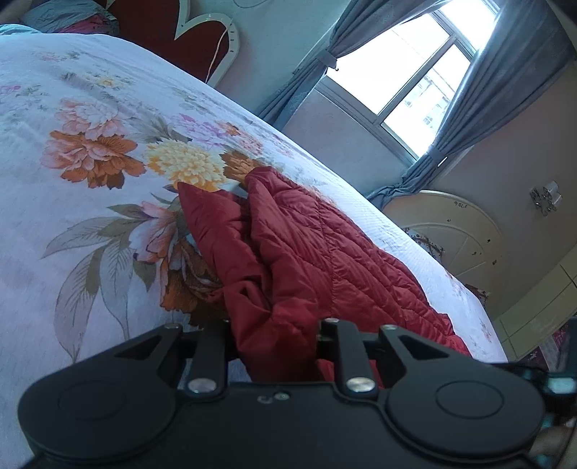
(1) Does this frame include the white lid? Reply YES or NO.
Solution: NO.
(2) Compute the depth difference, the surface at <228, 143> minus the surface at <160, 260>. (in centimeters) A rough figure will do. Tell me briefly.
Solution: Around 25 cm deeper.
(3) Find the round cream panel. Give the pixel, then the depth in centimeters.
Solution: <465, 238>, 177 cm
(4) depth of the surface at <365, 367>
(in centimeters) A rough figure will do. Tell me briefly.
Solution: Depth: 7 cm.
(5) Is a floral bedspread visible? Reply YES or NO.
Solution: YES.
